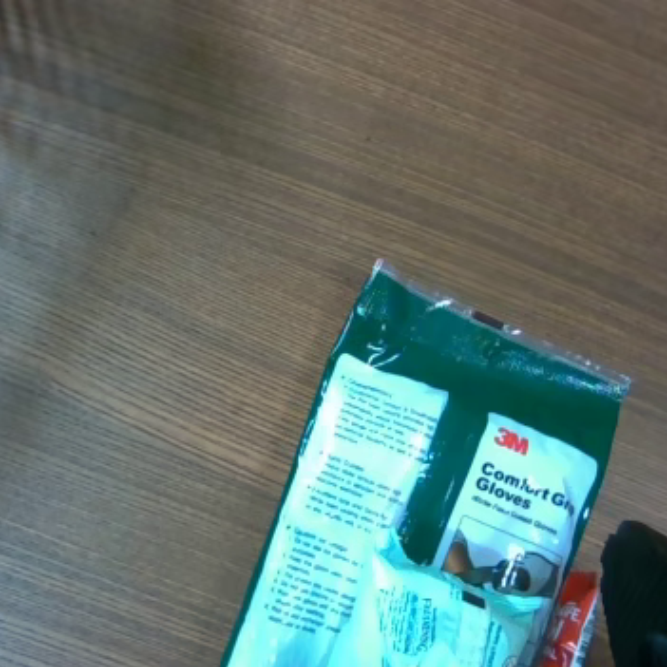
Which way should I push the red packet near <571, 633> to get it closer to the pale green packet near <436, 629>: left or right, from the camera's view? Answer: left
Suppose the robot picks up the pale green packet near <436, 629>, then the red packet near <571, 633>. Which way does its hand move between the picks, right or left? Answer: right
